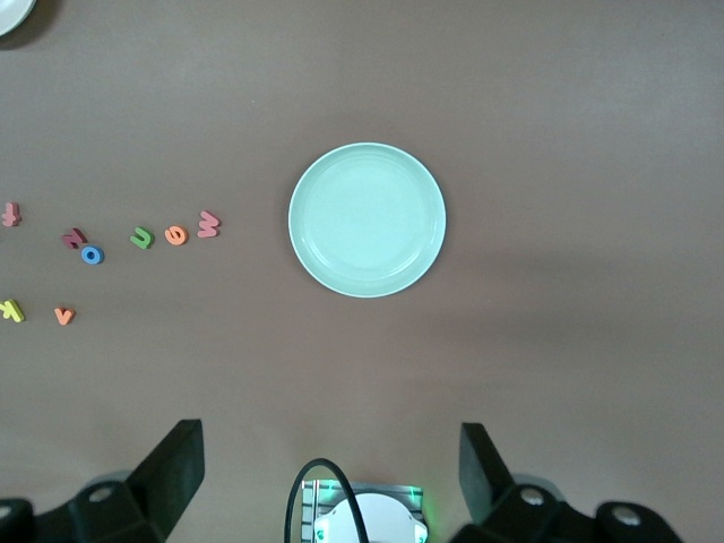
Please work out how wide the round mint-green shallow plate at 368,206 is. 198 mm
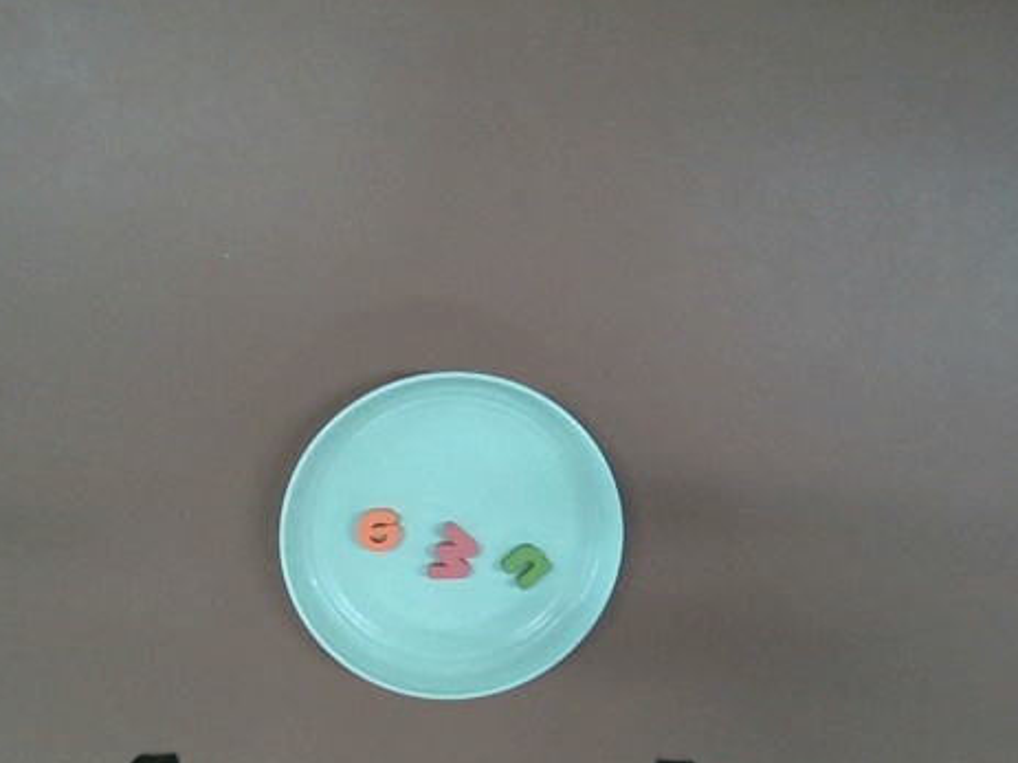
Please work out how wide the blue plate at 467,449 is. 199 mm
